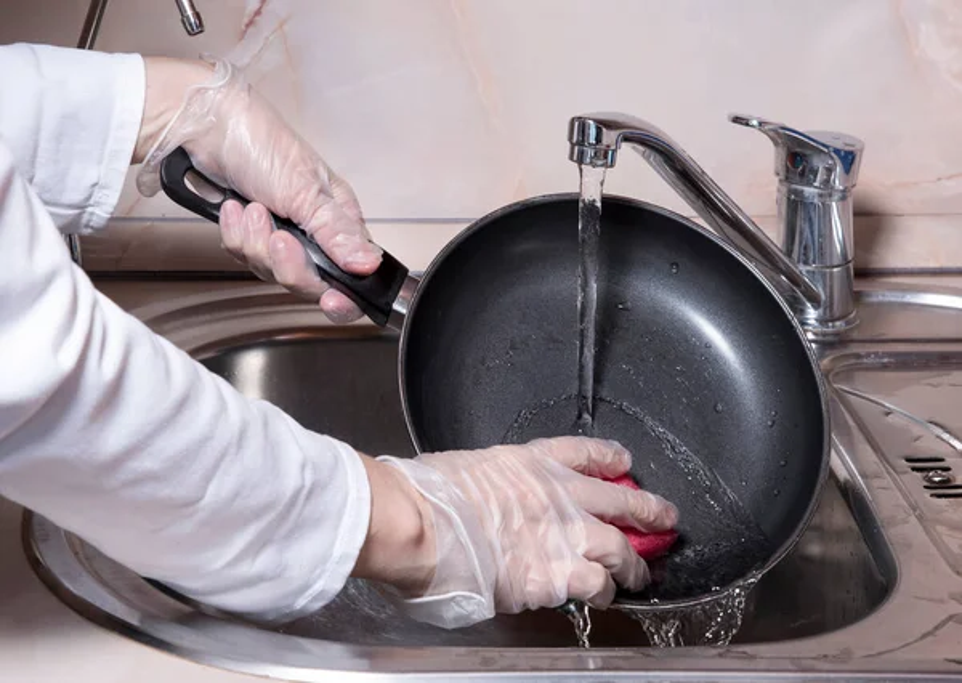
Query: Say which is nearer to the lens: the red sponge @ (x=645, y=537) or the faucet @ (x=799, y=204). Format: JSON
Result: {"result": "red sponge"}
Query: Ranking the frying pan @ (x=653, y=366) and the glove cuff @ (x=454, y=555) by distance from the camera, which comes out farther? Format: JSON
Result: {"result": "frying pan"}
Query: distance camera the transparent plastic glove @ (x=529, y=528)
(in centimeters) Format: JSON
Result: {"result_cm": 95.8}
